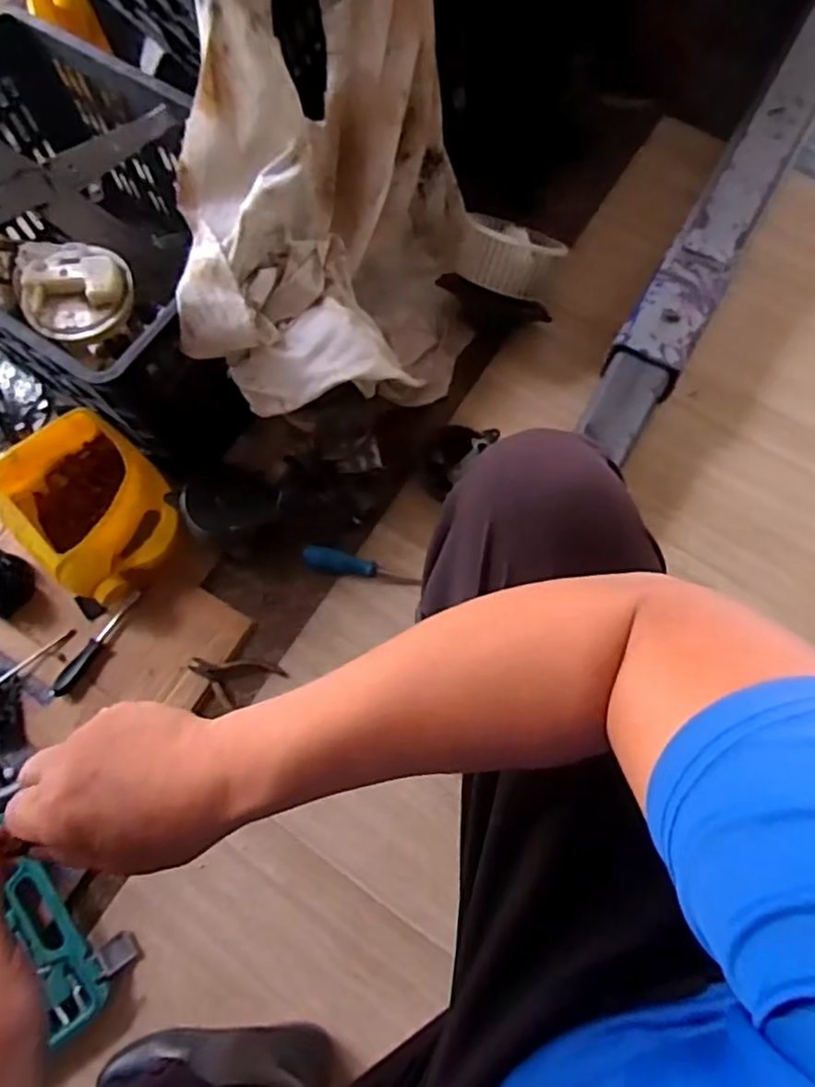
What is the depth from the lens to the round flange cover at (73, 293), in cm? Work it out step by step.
Edge pixels: (13, 287), (133, 287)
Physical span across the view ≈ 13.4 cm
Span in the image = 133 - 13 = 120 px
Focal length ≈ 680 px
Depth = focal length × physical span / span in the image = 680 × 13.4 / 120 = 75.9 cm
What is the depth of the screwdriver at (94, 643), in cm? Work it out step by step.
Edge pixels: (140, 593), (52, 696)
Physical span across the view ≈ 16.9 cm
Span in the image = √((140 - 52)² + (696 - 593)²) = 135 px
Depth = focal length × physical span / span in the image = 680 × 16.9 / 135 = 85.1 cm
